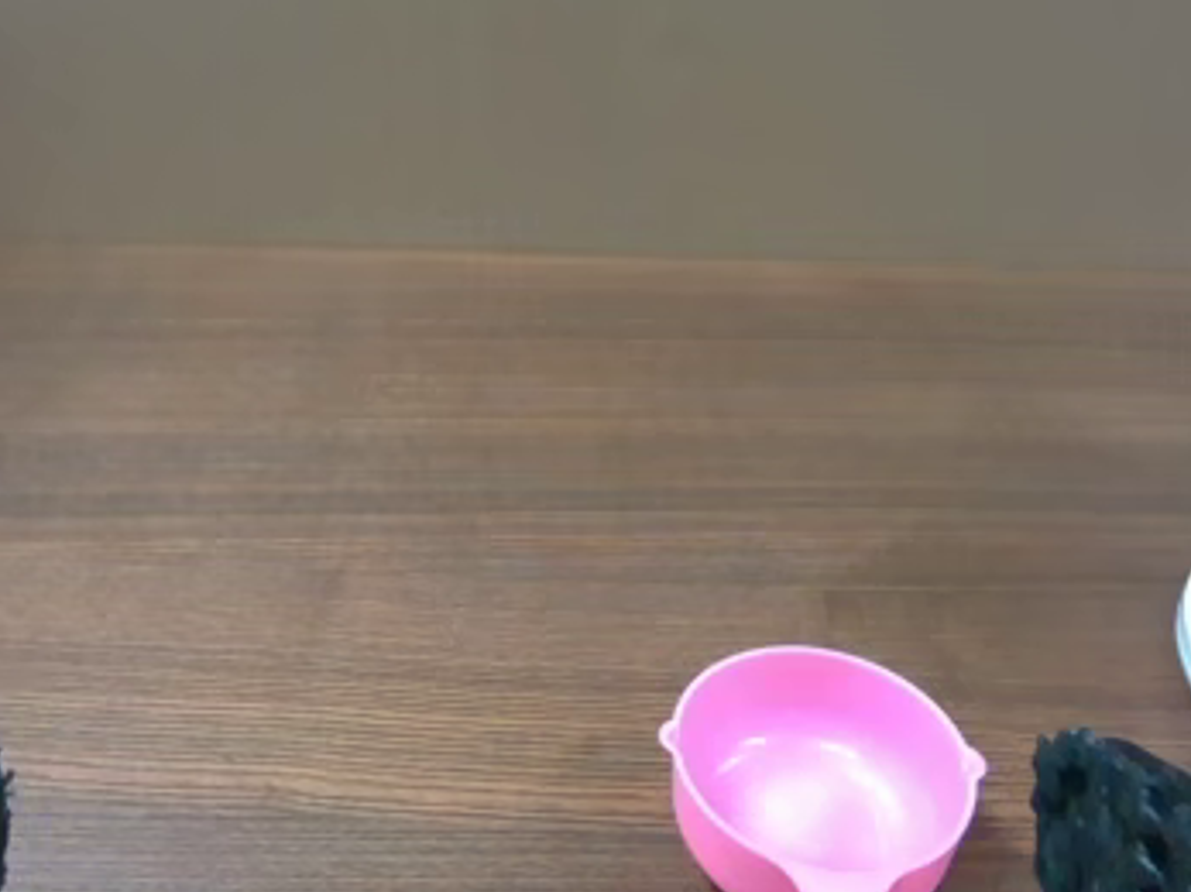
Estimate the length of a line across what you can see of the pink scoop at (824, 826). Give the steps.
Real span: about 7.0 cm
Endpoints: (674, 767), (943, 873)
Span in the image = sqrt((943 - 674)^2 + (873 - 767)^2) = 289 px
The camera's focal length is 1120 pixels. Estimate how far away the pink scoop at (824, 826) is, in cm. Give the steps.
Depth = focal length * real span / span in the image = 1120 * 7.0 / 289 = 27.1 cm
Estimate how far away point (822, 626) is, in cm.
36.0
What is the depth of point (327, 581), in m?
0.377
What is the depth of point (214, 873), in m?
0.278
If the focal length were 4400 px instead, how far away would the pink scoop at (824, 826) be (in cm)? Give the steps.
Depth = focal length * real span / span in the image = 4400 * 7.0 / 289 = 106.6 cm
